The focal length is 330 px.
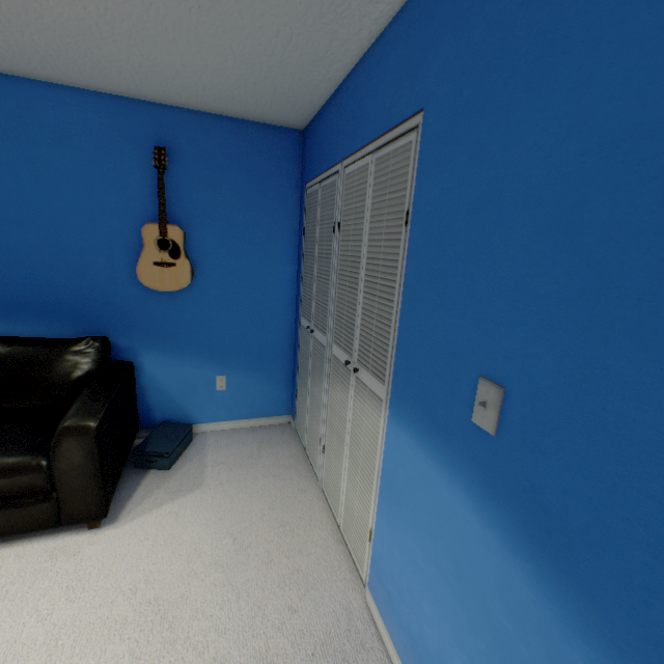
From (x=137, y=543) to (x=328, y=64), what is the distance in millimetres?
2684

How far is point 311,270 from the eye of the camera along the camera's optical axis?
2443mm

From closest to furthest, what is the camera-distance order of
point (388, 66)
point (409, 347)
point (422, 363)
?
point (422, 363)
point (409, 347)
point (388, 66)

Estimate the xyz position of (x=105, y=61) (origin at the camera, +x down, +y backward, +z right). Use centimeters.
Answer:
(-143, -175, -120)

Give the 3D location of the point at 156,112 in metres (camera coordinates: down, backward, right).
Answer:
(-1.49, -2.25, -1.19)

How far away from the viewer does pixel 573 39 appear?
646 millimetres

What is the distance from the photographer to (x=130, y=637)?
4.54 feet

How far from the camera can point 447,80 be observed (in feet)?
3.25

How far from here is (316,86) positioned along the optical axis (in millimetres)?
1861

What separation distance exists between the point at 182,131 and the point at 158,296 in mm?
1185

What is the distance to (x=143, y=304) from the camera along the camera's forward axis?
8.25 ft

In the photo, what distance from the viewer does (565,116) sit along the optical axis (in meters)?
0.66

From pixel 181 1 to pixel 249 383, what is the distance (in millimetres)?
2403

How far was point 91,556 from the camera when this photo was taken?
1.72 metres

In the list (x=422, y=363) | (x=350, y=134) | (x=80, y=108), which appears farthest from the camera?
(x=80, y=108)

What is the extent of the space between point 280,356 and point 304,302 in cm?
60

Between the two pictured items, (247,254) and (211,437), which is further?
(211,437)

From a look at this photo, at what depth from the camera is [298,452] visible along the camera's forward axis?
271 centimetres

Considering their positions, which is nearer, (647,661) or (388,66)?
(647,661)

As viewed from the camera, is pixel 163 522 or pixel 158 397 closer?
pixel 163 522

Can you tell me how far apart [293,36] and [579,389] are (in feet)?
5.66

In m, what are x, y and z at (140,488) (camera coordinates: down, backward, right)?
(1.04, -2.21, -1.27)

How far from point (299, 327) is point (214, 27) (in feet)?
6.26
